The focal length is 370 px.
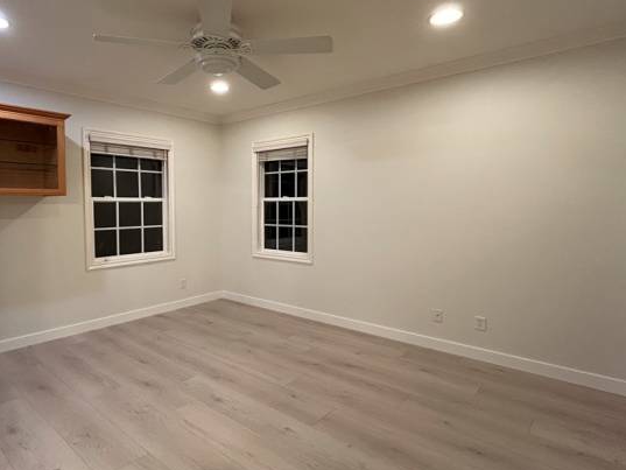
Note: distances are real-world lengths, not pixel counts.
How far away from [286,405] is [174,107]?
370 cm

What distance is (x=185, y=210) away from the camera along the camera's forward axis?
15.8 ft

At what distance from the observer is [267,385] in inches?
113

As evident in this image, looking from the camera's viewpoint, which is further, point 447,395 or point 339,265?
point 339,265

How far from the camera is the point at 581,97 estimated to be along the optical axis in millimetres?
3040

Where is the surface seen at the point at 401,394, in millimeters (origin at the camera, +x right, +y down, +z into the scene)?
(611, 1152, 2870)

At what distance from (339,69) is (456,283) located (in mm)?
2250

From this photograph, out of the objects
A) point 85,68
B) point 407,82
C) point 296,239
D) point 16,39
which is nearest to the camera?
point 16,39

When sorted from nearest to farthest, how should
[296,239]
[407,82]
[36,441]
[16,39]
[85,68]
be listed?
[36,441] → [16,39] → [85,68] → [407,82] → [296,239]

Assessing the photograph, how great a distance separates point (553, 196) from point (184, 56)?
10.4 ft

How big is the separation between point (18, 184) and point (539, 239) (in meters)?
4.56

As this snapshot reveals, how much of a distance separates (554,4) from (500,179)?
51.4 inches

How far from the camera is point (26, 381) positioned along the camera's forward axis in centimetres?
265

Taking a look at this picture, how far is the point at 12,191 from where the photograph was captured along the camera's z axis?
2891mm

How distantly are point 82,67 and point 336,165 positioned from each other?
107 inches

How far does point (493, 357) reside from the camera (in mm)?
3495

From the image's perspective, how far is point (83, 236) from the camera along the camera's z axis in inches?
146

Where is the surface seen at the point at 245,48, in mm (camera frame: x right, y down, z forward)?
(-438, -1186, 2242)

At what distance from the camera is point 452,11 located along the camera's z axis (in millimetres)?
2491

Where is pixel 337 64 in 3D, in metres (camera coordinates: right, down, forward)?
(0.20, -1.55, 3.33)

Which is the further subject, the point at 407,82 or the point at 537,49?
the point at 407,82

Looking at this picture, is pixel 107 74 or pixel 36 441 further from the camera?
pixel 107 74

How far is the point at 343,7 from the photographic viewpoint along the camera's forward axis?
234 cm
